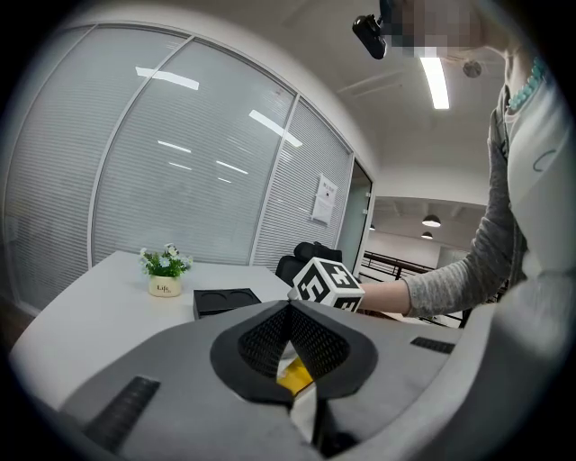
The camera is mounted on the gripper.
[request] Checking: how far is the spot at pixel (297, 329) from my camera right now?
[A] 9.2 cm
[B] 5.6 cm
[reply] A
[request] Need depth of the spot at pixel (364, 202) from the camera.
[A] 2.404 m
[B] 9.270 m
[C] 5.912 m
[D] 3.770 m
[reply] A
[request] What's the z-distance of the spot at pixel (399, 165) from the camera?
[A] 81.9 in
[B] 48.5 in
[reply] A
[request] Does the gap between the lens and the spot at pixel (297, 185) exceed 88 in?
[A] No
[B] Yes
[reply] A
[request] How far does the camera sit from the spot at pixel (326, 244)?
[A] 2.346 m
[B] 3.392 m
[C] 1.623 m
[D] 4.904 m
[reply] C
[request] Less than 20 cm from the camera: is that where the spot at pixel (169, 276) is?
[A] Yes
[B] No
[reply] B
